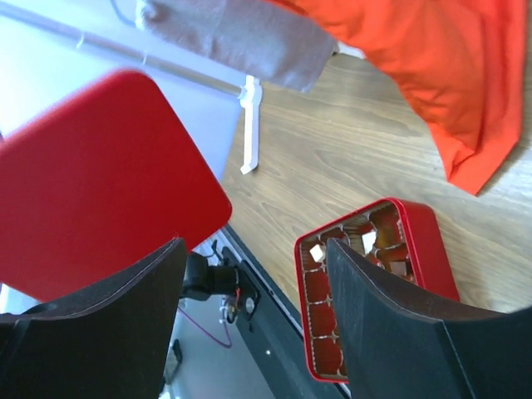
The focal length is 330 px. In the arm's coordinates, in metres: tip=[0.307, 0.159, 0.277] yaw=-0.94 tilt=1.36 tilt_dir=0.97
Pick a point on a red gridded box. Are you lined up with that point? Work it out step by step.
Red gridded box: pixel (405, 224)
Going straight down, the gripper lands at: (514, 269)
Error right in the picture ≈ -0.064 m
Error up in the picture ≈ 0.047 m
Picture right, in the arm's axes = (cos(yaw), sin(yaw)) = (cos(-0.94), sin(-0.94)) = (0.590, -0.808)
Picture up, in the arm's axes = (-sin(yaw), cos(yaw)) = (0.808, 0.590)
Move = error right * picture right + error up * picture up = -0.064 * (0.590, -0.808) + 0.047 * (0.808, 0.590) = (0.000, 0.079) m
Goal = tip + move = (0.307, 0.159) + (0.000, 0.079) = (0.307, 0.238) m
Distance to move = sqrt(0.000^2 + 0.079^2) = 0.079 m
Lined up (within 0.02 m)? 0.079 >= 0.02, so no
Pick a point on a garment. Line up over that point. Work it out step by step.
Garment: pixel (451, 53)
Going straight down, the gripper lands at: (514, 269)
Error right in the picture ≈ 0.035 m, ignoring height (the point only appears left of the landing spot because of the viewpoint)
Error up in the picture ≈ 0.154 m
Picture right, in the arm's axes = (cos(yaw), sin(yaw)) = (cos(-0.94), sin(-0.94)) = (0.590, -0.808)
Picture up, in the arm's axes = (-sin(yaw), cos(yaw)) = (0.808, 0.590)
Move = error right * picture right + error up * picture up = 0.035 * (0.590, -0.808) + 0.154 * (0.808, 0.590) = (0.145, 0.063) m
Goal = tip + move = (0.307, 0.159) + (0.145, 0.063) = (0.452, 0.222) m
Distance to move = sqrt(0.145^2 + 0.063^2) = 0.158 m
Lined up before moving (within 0.02 m)? 0.158 >= 0.02, so no
